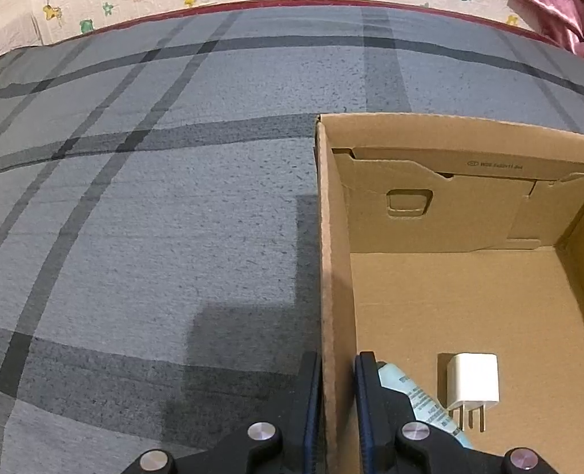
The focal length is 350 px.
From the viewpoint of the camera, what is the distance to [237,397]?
0.194 m

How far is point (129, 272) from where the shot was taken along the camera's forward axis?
0.261m

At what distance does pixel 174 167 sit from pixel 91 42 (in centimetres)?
72.4

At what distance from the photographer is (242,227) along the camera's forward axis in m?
0.284

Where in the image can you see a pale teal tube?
(418, 401)

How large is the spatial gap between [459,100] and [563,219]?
0.270m

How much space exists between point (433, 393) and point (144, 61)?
68.2 cm

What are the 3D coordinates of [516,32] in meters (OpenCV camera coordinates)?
(0.722, -0.728, 0.860)

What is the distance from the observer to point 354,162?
19.5 cm

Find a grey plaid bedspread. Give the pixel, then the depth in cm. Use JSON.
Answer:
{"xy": [141, 222], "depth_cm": 29.7}

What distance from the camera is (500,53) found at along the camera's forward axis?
21.84 inches

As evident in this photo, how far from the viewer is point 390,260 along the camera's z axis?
0.246 m

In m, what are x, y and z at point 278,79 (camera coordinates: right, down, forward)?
(-0.023, -0.223, 0.461)

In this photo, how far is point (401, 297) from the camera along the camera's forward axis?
22.6 centimetres

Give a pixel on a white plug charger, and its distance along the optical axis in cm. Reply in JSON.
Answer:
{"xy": [475, 384], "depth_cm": 16.0}

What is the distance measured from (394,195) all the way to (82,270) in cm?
25.6

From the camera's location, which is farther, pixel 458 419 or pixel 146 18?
pixel 146 18

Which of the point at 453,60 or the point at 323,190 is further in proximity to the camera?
the point at 453,60

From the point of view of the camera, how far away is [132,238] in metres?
0.285

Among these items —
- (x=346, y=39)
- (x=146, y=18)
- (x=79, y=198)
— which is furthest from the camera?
(x=146, y=18)
